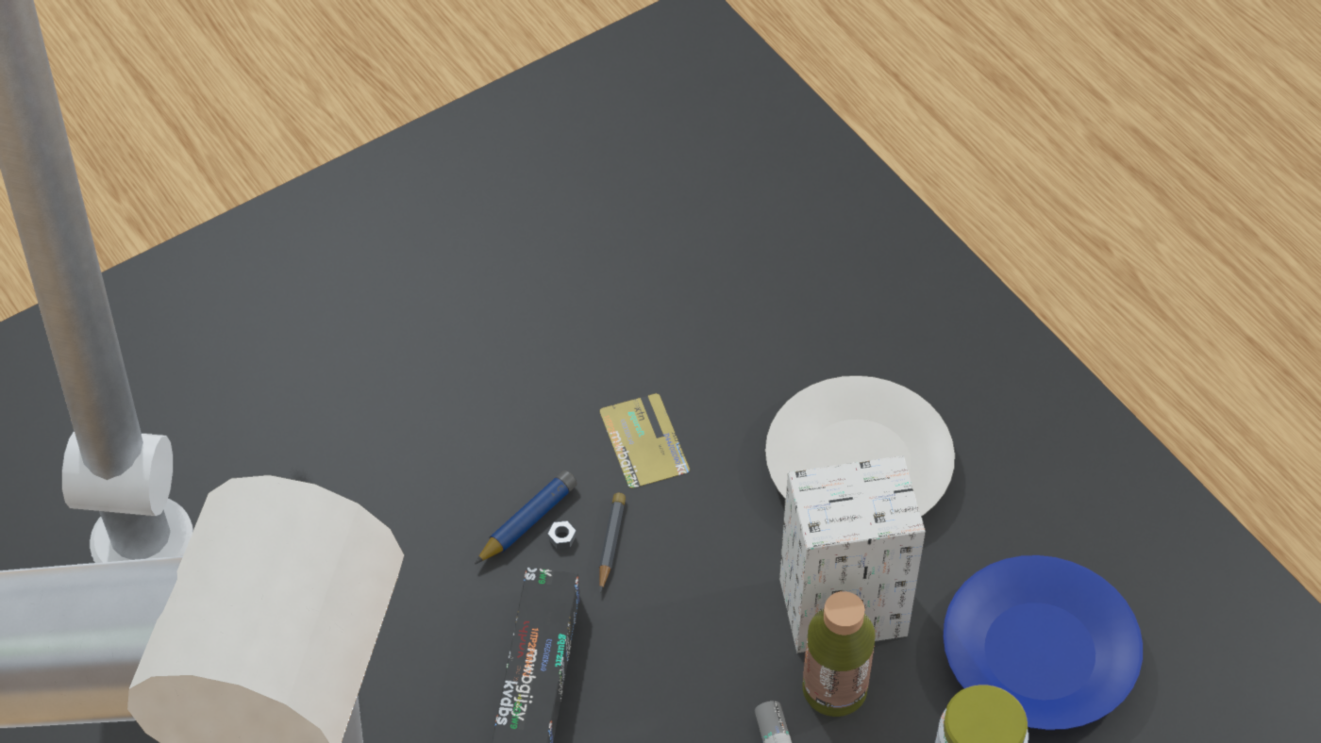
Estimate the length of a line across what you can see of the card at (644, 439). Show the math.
Physical size ≈ 5.4 cm
Opposite edges: (615, 451), (673, 429)
Size in pixels = √((673 - 615)² + (451 - 429)²) = 62 px
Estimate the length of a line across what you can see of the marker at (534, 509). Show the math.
Physical size ≈ 11.2 cm
Opposite edges: (475, 563), (572, 475)
Size in pixels = √((572 - 475)² + (563 - 475)²) = 131 px
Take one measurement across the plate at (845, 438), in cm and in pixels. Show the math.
Physical size ≈ 15.6 cm
Opposite edges: (770, 429), (954, 453)
Size in pixels = √((954 - 770)² + (453 - 429)²) = 186 px
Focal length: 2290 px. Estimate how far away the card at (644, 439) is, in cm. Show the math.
Distance = focal length · physical size / size in pixels = 2290 · 5.4 / 62 = 199.5 cm
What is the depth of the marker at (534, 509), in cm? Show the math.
Distance = focal length · physical size / size in pixels = 2290 · 11.2 / 131 = 195.8 cm
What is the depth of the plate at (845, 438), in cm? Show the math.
Distance = focal length · physical size / size in pixels = 2290 · 15.6 / 186 = 192.1 cm
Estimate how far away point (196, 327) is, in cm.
202.3
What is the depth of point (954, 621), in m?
1.823
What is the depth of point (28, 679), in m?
1.147
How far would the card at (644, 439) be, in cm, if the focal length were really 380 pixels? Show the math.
Distance = focal length · physical size / size in pixels = 380 · 5.4 / 62 = 33.1 cm
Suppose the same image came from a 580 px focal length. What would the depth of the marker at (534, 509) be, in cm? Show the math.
Distance = focal length · physical size / size in pixels = 580 · 11.2 / 131 = 49.6 cm
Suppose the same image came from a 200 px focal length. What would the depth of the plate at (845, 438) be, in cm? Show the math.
Distance = focal length · physical size / size in pixels = 200 · 15.6 / 186 = 16.8 cm
